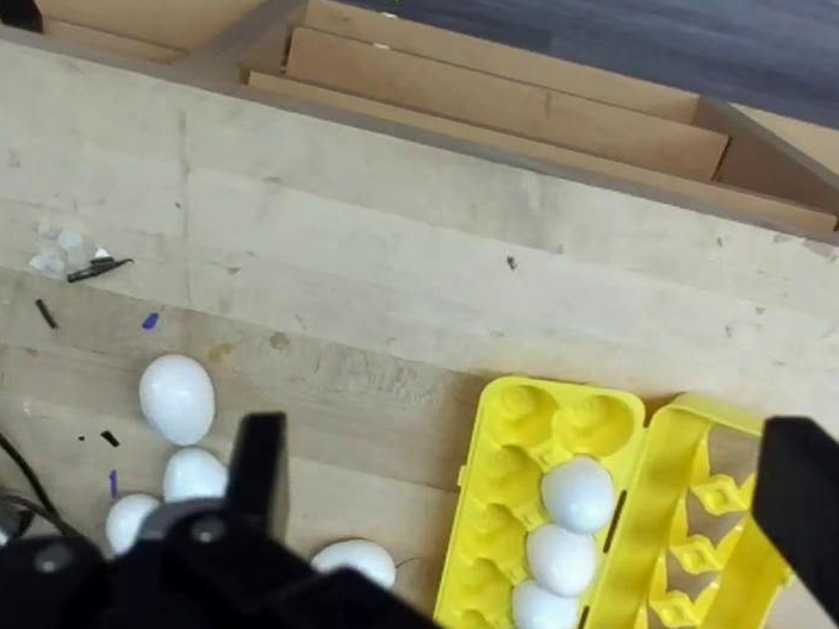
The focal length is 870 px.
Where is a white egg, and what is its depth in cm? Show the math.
Position in the image: (173, 382)
Edges: (176, 354), (176, 443)
Size in pixels = 443 − 354 = 89 px
Physical size ≈ 5.8 cm
Depth = focal length × physical size ÷ size in pixels = 870 × 5.8 ÷ 89 = 56.7 cm
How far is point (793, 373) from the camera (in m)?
0.55
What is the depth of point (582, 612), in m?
0.61
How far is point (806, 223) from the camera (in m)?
0.80
